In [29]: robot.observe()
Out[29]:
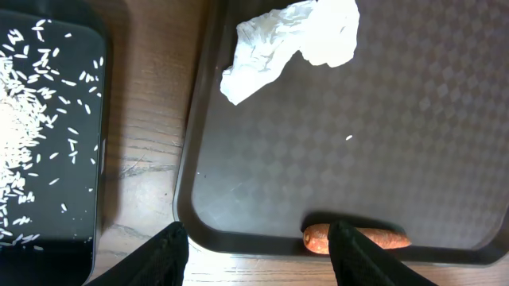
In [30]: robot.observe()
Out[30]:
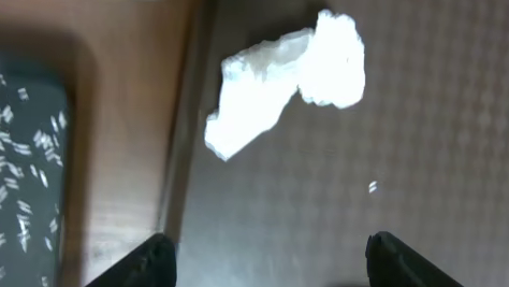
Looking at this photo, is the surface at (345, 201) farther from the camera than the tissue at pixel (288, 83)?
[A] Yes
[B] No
A
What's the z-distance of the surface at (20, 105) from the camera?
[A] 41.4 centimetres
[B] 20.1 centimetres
B
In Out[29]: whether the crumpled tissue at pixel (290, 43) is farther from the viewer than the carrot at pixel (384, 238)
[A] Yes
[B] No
B
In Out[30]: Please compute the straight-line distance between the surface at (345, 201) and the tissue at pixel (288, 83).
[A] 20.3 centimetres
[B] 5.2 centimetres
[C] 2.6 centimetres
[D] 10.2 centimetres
D
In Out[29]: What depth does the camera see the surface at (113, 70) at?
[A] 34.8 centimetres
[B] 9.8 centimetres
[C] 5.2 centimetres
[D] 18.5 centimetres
D
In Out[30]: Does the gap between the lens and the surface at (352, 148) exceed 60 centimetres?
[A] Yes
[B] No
B
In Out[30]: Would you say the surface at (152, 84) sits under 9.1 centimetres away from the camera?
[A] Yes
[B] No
B
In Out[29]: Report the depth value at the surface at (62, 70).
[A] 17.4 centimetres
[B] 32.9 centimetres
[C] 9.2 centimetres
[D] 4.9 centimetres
A
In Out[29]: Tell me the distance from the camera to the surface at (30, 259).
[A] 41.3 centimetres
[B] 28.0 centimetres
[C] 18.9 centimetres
C
